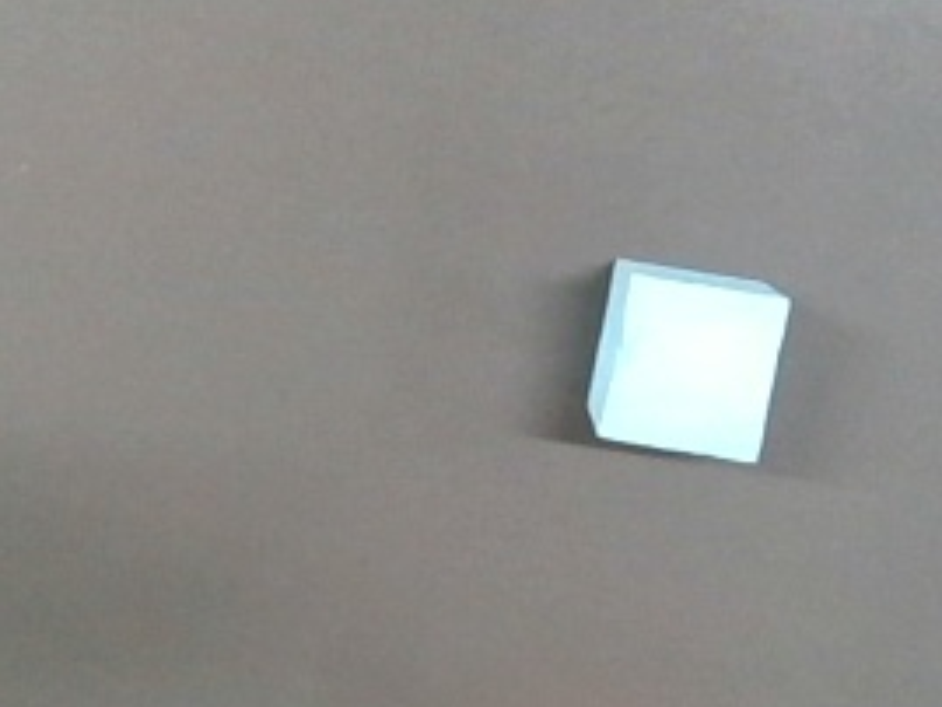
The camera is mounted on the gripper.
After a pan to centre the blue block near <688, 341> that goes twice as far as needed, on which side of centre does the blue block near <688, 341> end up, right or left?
left
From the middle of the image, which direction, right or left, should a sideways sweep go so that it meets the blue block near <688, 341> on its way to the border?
right
